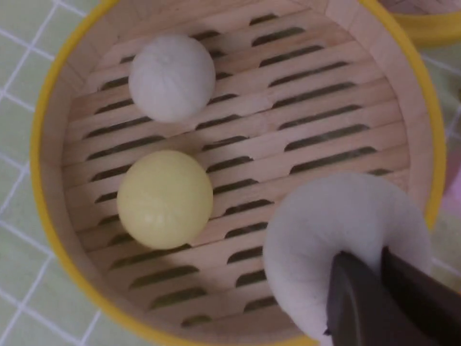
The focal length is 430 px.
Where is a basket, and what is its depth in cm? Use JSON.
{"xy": [322, 108], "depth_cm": 27.0}
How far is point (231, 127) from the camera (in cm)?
27.6
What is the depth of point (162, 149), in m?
0.27
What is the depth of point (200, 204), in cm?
23.8
